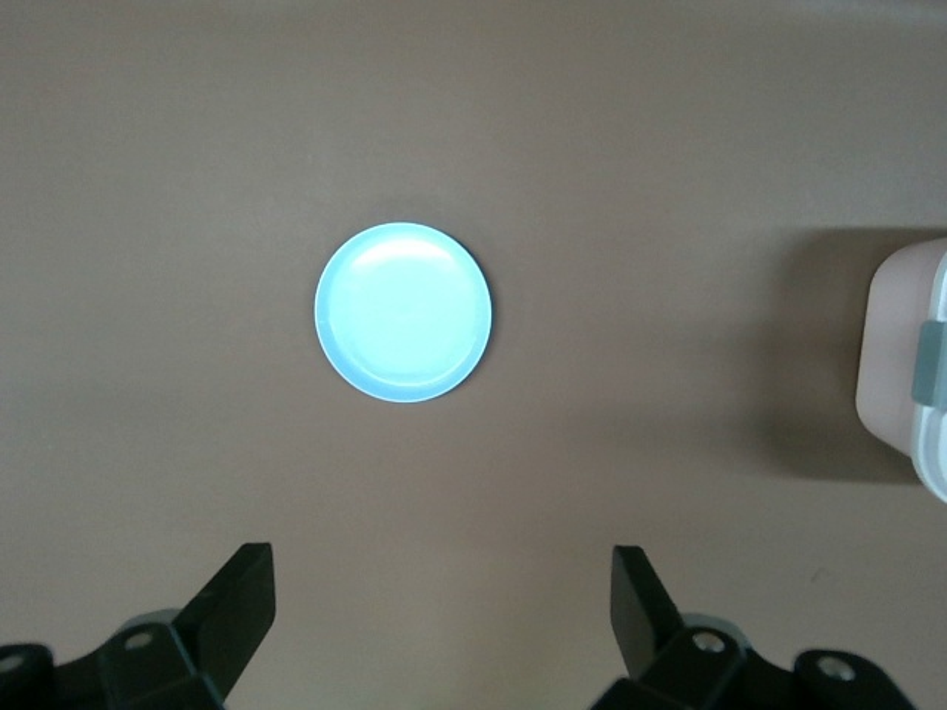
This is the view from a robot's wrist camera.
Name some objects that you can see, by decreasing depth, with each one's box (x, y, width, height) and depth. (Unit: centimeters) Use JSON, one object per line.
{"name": "light blue round plate", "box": [315, 223, 176, 179], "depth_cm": 60.3}
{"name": "white plastic container", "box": [857, 238, 90, 265], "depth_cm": 48.4}

